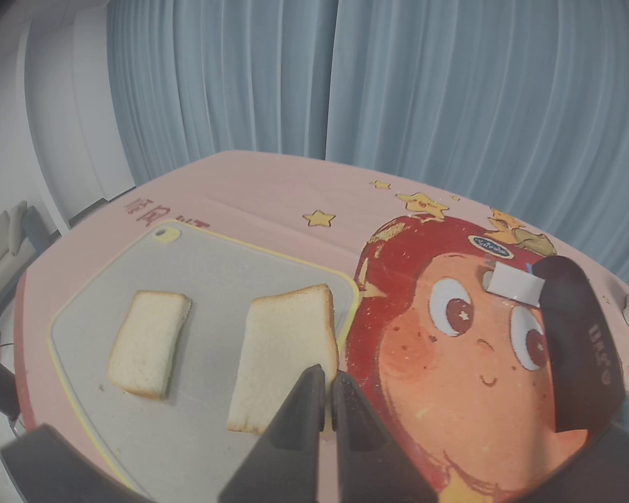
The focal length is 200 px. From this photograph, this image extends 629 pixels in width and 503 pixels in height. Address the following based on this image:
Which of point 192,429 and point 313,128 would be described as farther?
point 313,128

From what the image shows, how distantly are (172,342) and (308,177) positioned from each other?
0.308 metres

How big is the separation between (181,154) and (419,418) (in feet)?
6.534

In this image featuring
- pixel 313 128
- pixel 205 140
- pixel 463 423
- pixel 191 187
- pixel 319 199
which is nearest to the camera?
pixel 463 423

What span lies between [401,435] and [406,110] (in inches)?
37.16

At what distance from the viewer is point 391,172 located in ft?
2.749

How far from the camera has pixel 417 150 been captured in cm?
72.7

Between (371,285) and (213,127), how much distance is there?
146.7 centimetres

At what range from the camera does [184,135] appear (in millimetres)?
1300

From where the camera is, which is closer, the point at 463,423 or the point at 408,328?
the point at 463,423

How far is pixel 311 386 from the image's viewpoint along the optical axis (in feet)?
0.226

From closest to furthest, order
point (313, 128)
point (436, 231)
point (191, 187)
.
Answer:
point (436, 231), point (191, 187), point (313, 128)

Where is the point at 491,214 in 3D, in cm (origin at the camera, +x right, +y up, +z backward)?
(30.2, 6.9, -27.8)

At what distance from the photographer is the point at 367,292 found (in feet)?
0.502

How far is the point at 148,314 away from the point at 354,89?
93.7 cm

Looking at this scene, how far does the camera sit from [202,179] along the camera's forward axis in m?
0.360

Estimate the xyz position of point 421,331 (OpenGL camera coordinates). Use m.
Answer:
(0.074, -0.056, -0.125)

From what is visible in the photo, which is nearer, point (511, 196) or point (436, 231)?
point (436, 231)

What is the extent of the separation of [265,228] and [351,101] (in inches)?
31.33

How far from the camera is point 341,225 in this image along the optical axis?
0.742ft

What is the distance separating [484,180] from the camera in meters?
0.622

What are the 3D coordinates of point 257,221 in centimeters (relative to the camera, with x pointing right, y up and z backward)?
(-6.6, 3.5, -23.2)

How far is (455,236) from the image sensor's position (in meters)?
0.218
